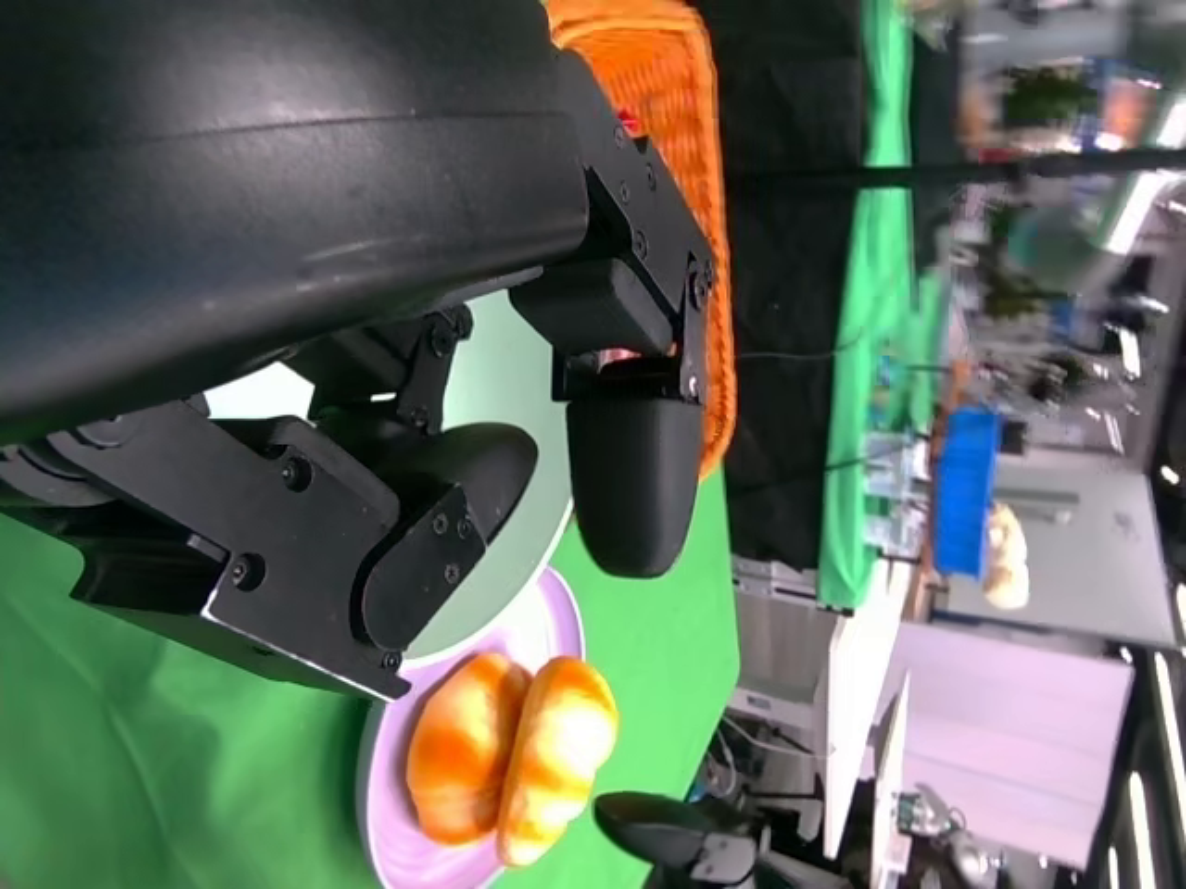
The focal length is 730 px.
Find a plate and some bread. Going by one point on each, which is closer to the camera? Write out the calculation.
Plate: at (538, 630), depth ≈ 48.1 cm
Bread: at (464, 739), depth ≈ 39.0 cm
Comparison: 39.0 < 48.1
Closer: bread
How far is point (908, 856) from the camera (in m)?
2.765
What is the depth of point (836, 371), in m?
1.004
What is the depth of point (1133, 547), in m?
1.369
